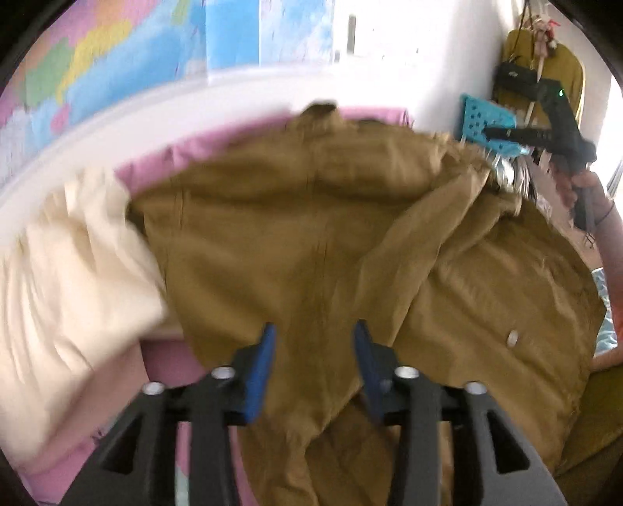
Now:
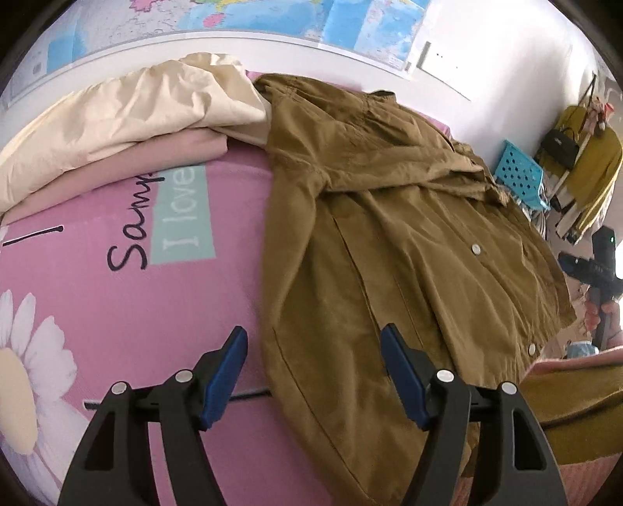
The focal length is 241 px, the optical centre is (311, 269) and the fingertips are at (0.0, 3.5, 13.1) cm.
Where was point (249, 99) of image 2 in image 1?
[128, 279]
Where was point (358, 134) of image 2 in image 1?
[314, 230]
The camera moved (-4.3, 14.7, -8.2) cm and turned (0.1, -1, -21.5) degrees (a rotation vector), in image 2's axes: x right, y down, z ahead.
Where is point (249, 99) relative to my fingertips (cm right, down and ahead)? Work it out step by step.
Same point in image 1: (128, 279)
Lens distortion: too large to triangulate
Estimated depth ~ 21.6 cm
Right of the camera ~ -7.0 cm
Down from the camera ~ -19.4 cm
From the fingertips = (right, down, depth) - fingertips = (-7.0, -19.4, 21.6) - (0.0, 3.5, 13.1) = (-7.0, -22.9, 8.5) cm
Between the fingers? no
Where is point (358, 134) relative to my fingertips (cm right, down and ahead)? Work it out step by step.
Same point in image 1: (314, 230)
Lens distortion: too large to triangulate
Estimated depth ~ 26.4 cm
Right of the camera ~ 5.9 cm
Down from the camera ~ -17.1 cm
From the fingertips = (right, down, depth) - fingertips = (5.9, -17.1, 26.4) - (0.0, 3.5, 13.1) = (5.9, -20.6, 13.3) cm
Between the fingers? no
